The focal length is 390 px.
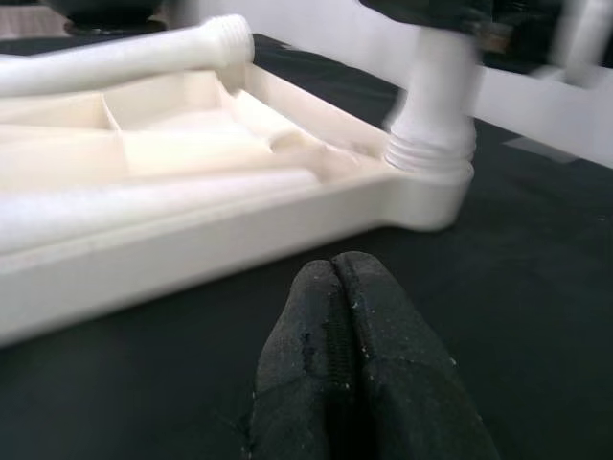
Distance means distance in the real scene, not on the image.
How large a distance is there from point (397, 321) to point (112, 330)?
144 mm

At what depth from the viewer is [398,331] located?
0.07 m

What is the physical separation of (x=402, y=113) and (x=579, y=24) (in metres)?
0.08

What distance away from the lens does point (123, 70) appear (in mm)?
307

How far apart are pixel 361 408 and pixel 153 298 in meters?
0.14

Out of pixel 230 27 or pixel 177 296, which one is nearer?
pixel 177 296

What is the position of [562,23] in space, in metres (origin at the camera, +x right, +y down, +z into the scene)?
(0.107, -0.088, 0.165)

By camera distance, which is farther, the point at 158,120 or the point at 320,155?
the point at 158,120

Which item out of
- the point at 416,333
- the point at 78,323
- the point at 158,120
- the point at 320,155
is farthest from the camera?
the point at 158,120

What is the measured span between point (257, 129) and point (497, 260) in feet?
0.61

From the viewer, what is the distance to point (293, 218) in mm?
191

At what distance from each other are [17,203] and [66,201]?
0.02m

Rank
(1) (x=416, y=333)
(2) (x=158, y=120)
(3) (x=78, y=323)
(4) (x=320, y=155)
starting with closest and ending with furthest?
(1) (x=416, y=333)
(3) (x=78, y=323)
(4) (x=320, y=155)
(2) (x=158, y=120)

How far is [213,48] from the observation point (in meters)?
0.33

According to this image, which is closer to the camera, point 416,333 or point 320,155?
point 416,333

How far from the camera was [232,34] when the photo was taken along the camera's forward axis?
1.079 feet

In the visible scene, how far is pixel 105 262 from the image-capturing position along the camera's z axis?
15.6 centimetres

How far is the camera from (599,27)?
0.522 feet

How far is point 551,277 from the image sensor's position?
0.729 ft

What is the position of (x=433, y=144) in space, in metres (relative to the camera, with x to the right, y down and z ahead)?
(0.066, -0.047, 0.210)

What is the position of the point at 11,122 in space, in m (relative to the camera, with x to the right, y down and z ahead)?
(-0.193, -0.071, 0.251)

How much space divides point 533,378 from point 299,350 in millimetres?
146

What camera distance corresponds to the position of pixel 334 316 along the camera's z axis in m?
0.07
